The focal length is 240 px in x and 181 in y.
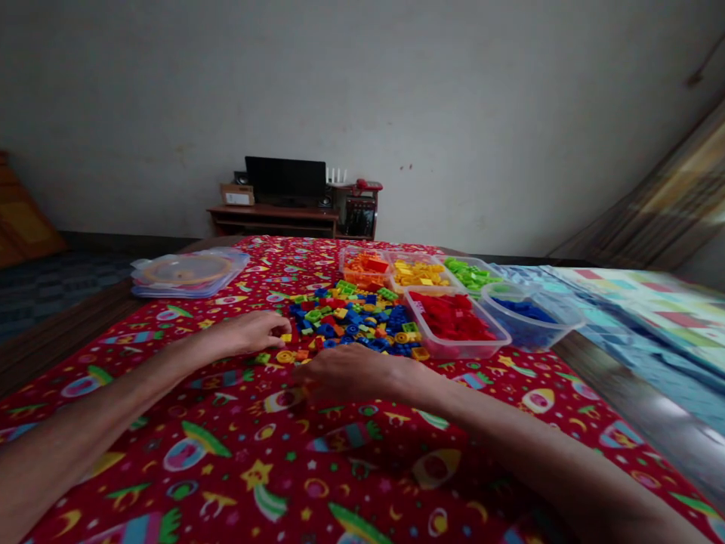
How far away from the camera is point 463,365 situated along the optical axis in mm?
342

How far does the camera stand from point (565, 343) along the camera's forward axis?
1.370ft

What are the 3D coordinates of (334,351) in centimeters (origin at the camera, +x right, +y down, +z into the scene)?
(-3.0, 11.0, 24.4)

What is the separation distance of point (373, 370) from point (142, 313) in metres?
0.424

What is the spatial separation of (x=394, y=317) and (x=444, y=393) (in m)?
0.208

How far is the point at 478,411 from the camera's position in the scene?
193 mm

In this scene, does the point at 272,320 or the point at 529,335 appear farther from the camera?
the point at 529,335

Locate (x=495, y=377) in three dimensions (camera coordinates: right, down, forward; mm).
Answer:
(186, 194, 328)

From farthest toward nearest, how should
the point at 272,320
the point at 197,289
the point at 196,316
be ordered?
1. the point at 197,289
2. the point at 196,316
3. the point at 272,320

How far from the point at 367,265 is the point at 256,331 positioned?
0.316m

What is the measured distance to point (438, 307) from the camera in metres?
0.387

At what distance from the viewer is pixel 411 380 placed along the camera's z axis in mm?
200

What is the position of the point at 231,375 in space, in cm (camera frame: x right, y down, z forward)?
(-16.6, 17.4, 29.0)

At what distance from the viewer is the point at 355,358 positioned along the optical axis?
22.7cm

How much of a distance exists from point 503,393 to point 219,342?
0.358m

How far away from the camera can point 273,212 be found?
5.319 feet

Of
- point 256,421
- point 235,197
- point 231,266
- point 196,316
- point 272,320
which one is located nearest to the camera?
point 256,421

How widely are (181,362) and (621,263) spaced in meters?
3.038

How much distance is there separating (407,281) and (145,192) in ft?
7.508

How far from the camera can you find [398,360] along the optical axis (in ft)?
0.734

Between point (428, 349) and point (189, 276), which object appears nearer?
point (428, 349)

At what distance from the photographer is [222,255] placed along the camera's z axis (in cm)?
54.6
